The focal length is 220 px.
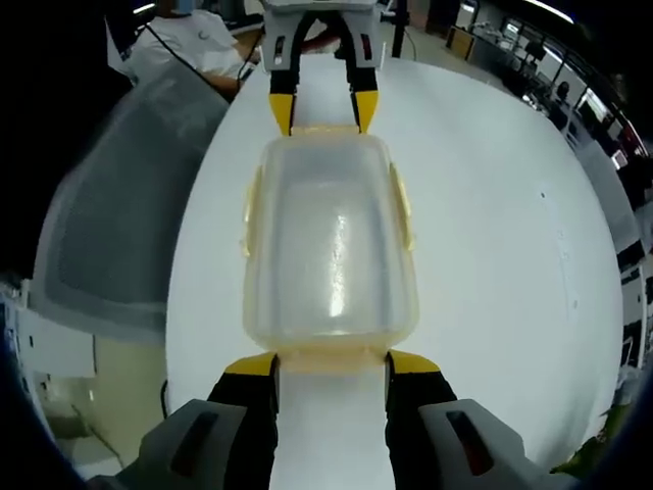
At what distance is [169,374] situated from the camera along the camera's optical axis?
16.6cm

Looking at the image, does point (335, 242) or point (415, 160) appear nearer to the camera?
point (335, 242)

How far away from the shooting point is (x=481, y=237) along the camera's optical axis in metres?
0.22

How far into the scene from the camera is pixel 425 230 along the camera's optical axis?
22.1 centimetres

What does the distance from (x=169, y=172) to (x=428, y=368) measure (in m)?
0.36

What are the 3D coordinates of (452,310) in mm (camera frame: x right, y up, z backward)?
(126, -61, -190)

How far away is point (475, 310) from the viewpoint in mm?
188

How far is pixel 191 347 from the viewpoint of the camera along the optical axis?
0.18 meters

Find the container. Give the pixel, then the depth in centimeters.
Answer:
(330, 250), 17.5 centimeters

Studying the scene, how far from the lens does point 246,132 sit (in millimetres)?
285

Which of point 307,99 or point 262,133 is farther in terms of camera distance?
point 307,99

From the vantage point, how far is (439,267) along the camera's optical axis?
0.21 metres

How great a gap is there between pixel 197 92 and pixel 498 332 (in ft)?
1.94

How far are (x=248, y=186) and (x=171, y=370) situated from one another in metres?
0.24

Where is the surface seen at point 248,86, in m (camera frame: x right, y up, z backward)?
(-0.180, 0.367, -0.350)

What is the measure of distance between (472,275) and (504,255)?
0.219 ft

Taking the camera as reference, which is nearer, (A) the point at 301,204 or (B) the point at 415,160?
(A) the point at 301,204

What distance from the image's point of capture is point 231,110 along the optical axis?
0.31m
